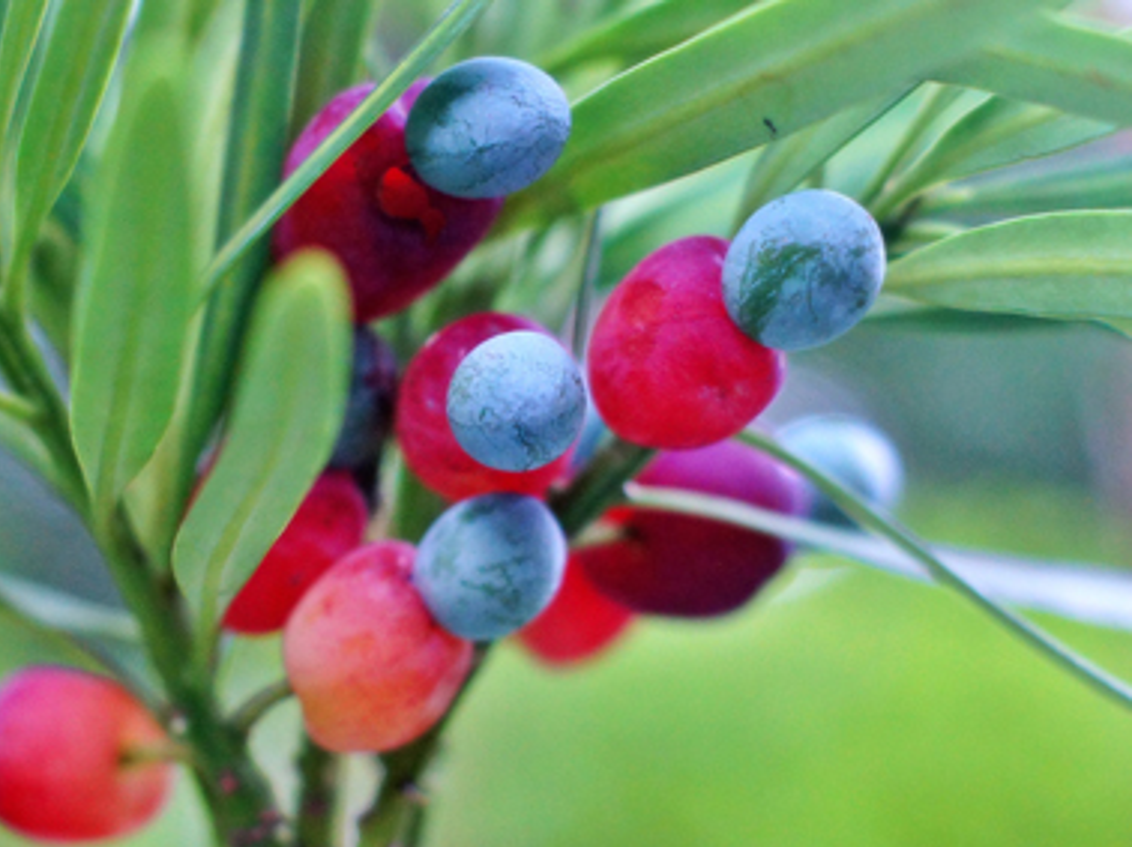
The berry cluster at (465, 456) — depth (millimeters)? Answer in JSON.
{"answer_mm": 114}
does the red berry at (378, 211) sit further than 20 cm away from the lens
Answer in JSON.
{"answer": false}
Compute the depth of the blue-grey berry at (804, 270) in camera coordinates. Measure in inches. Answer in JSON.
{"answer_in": 3.9}
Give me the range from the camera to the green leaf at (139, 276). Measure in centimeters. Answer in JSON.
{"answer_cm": 9.3}
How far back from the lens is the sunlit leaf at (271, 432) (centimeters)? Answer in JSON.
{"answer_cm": 9.4}
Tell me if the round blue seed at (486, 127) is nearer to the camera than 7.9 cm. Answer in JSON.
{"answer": false}
